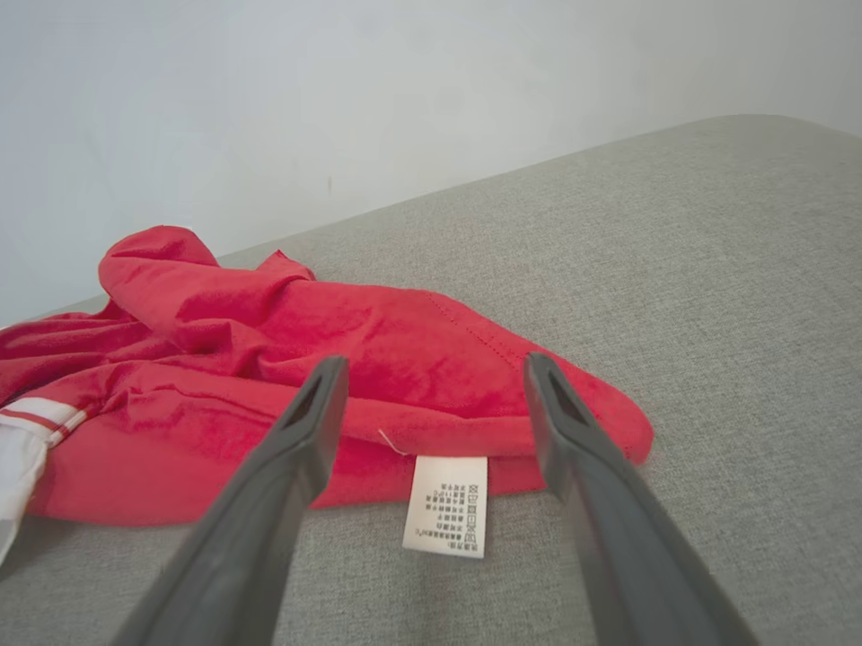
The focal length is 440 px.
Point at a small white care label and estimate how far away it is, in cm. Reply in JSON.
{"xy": [445, 505], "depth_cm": 15.2}
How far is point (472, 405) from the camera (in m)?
0.18
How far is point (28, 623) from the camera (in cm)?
17.4
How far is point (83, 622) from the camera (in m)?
0.17
